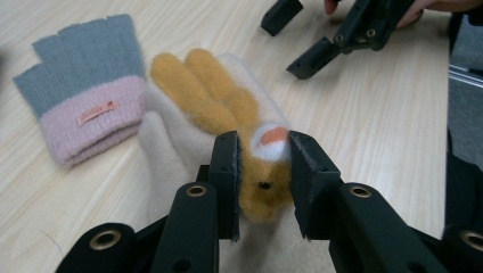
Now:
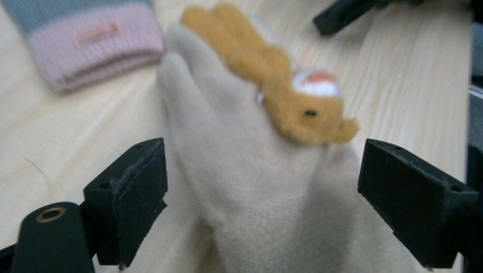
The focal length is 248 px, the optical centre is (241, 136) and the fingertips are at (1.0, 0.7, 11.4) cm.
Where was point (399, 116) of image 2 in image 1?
[377, 156]
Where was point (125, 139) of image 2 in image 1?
[125, 204]
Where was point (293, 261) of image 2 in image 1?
out of view
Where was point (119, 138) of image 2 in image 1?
[119, 204]
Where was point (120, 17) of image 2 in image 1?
[115, 93]
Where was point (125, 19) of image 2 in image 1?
[120, 95]
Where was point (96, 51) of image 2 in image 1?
[95, 129]
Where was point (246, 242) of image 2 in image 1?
out of view
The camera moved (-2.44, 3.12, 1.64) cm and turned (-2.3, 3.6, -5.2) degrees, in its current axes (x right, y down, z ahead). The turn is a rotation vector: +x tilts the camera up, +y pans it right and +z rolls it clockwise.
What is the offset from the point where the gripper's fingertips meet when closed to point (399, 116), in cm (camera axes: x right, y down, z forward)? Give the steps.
Match in image 1: (377, 156)
Lens distortion: small
Corrected for the turn = (377, 156) rotated by (2.3, -3.6, 5.2) degrees = (355, 157)
Shift in x = 355 − 399 = -44 px
Pixels from centre = 355 − 241 = 114 px
Depth = (focal length × move right − pixels from centre × move ahead) ÷ shift = (248 × (-2.44) − 114 × 1.64) ÷ (-44) = (-605.12 − 186.96) ÷ (-44) = -792.08 ÷ (-44) = 18.0 cm
Right of the camera = (x − centre x) × depth ÷ focal length = (399 − 241) × 18.0 ÷ 248 = 11.5 cm
Down from the camera = (y − centre y) × depth ÷ focal length = (116 − 136) × 18.0 ÷ 248 = -1.5 cm
From the fingertips = (right, down, depth) − fingertips = (11.5, -1.5, 18.0) − (1.0, 0.7, 11.4) = (10.5, -2.2, 6.6) cm
Is that point where the fingertips would close? no
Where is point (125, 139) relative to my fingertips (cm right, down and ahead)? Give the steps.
Match in image 1: (125, 204)
Lens distortion: small
Corrected for the turn = (125, 204) rotated by (2.3, -3.6, 5.2) degrees = (101, 184)
Shift in y = 184 − 139 = 45 px
Pixels from centre = 184 − 136 = 48 px
Depth = (focal length × move down − pixels from centre × move ahead) ÷ shift = (248 × 3.12 − 48 × 1.64) ÷ 45 = (773.76 − 78.72) ÷ 45 = 695.04 ÷ 45 = 15.4 cm
Right of the camera = (x − centre x) × depth ÷ focal length = (125 − 241) × 15.4 ÷ 248 = -7.2 cm
Down from the camera = (y − centre y) × depth ÷ focal length = (139 − 136) × 15.4 ÷ 248 = 0.2 cm
From the fingertips = (right, down, depth) − fingertips = (-7.2, 0.2, 15.4) − (1.0, 0.7, 11.4) = (-8.2, -0.5, 4.0) cm
Is that point where the fingertips would close? no
